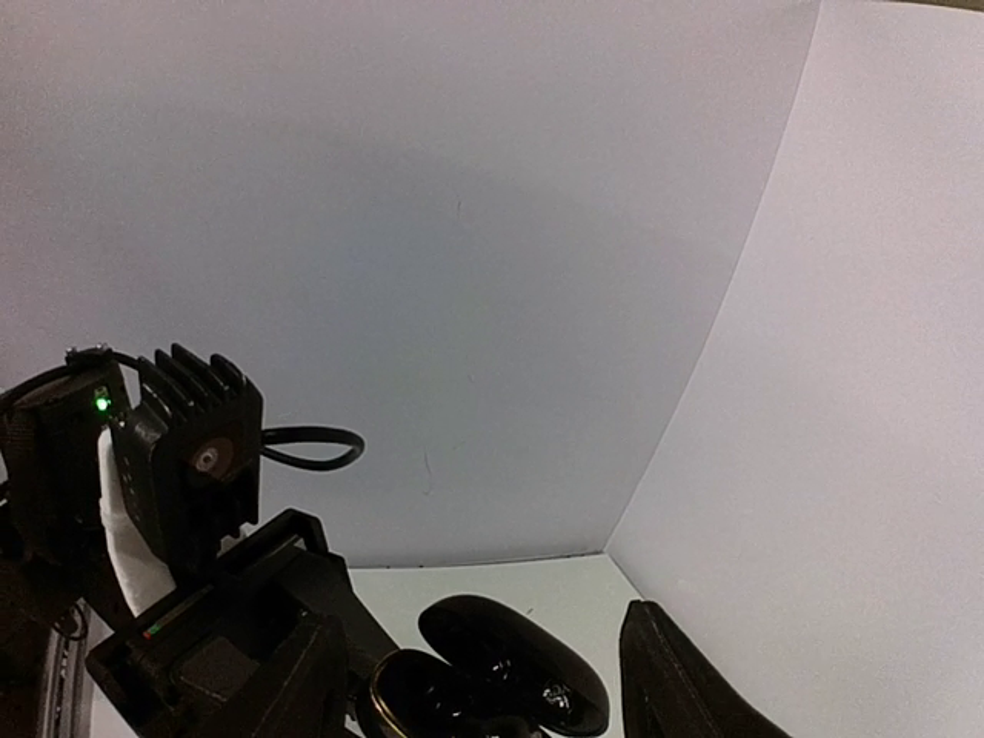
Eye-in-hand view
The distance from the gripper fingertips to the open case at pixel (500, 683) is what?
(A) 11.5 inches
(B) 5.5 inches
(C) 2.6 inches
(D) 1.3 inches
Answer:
D
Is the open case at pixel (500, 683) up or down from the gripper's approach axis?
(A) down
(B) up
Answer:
A
